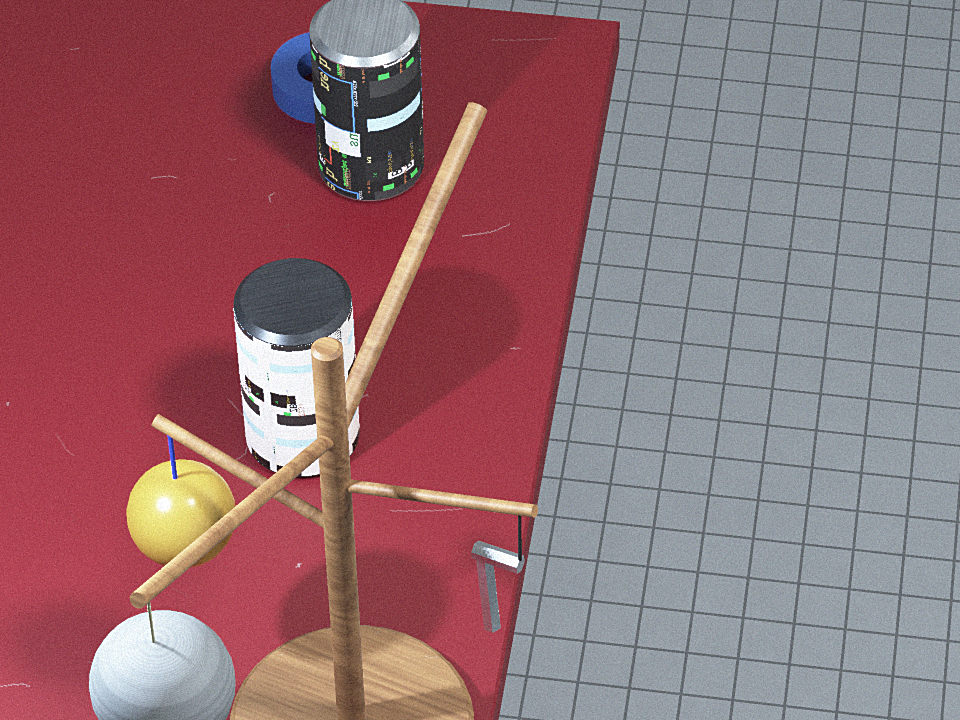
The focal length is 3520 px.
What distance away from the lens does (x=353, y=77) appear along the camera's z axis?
2.091 meters

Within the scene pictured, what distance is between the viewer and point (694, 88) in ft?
10.416

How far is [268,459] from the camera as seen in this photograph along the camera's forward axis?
2.021 metres

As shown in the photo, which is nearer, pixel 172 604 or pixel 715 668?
pixel 172 604

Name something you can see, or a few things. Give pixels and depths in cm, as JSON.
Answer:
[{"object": "can", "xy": [281, 354], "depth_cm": 194.5}, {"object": "hex key", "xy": [487, 578], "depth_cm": 174.3}]

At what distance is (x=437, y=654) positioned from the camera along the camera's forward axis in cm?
192.7

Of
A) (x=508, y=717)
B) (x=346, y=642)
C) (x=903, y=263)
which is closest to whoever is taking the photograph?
(x=346, y=642)

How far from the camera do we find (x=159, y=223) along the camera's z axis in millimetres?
2165

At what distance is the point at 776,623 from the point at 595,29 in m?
0.673

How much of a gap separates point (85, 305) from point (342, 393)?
465mm

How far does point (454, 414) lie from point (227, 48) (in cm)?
34.5

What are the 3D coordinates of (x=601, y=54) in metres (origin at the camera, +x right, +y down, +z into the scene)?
(0.078, -0.196, 2.259)

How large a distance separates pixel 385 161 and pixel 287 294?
211mm

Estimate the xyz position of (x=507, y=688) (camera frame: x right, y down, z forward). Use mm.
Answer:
(21, 255, 2736)

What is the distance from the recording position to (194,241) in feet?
7.067

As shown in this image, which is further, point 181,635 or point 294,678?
point 294,678

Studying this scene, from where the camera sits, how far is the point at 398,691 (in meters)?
1.911

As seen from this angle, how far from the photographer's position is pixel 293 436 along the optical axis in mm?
1997
